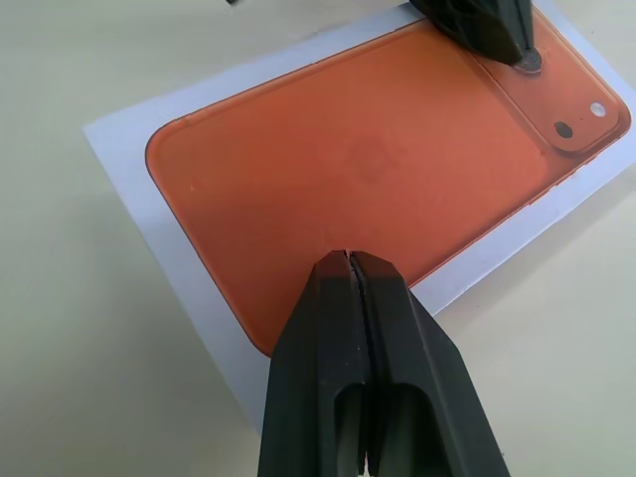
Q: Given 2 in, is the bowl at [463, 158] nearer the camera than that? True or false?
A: I can't see the bowl here.
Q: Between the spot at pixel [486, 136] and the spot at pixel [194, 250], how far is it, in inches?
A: approximately 4.0 in
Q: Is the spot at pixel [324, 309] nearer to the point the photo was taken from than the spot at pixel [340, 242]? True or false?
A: true
